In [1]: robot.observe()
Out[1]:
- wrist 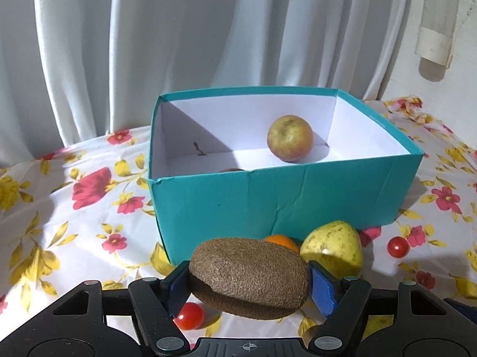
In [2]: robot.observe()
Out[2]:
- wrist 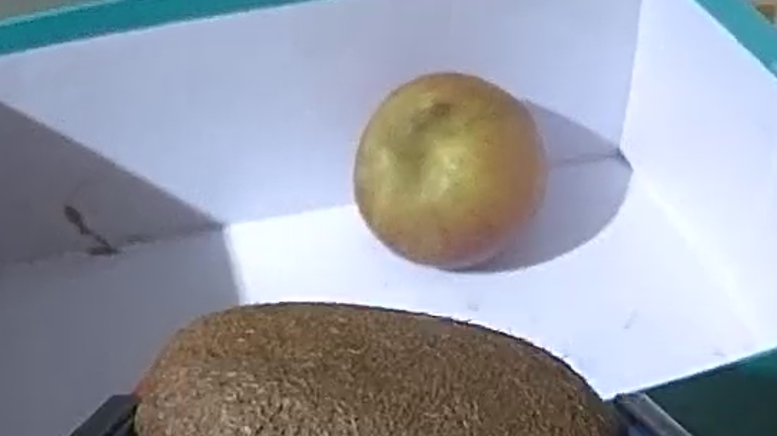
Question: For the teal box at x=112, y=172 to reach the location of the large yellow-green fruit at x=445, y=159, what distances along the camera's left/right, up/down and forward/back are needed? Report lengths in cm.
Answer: 12.4 centimeters right, 0.5 centimeters up, 2.9 centimeters back

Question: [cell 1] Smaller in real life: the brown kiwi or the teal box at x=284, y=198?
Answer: the brown kiwi

